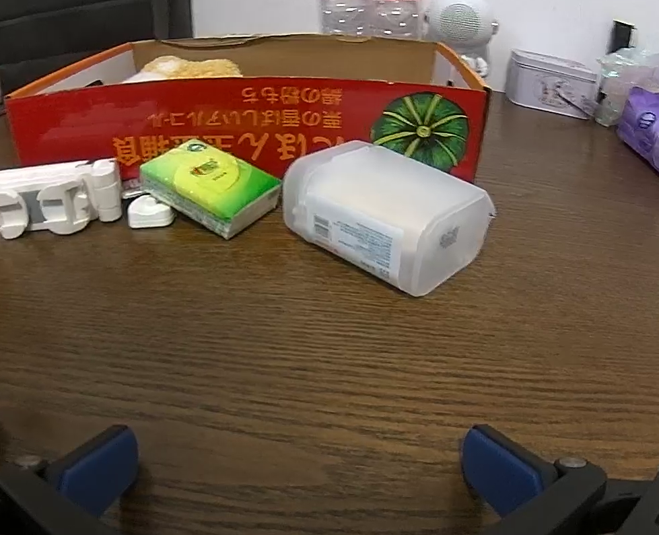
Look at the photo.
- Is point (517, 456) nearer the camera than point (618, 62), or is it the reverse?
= point (517, 456)
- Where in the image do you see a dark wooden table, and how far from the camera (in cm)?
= (301, 340), 19.6cm
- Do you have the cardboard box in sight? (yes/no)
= Yes
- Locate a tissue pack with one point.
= (211, 188)
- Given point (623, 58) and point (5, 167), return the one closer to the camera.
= point (5, 167)
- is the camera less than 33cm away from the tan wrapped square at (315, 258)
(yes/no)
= Tan wrapped square not visible
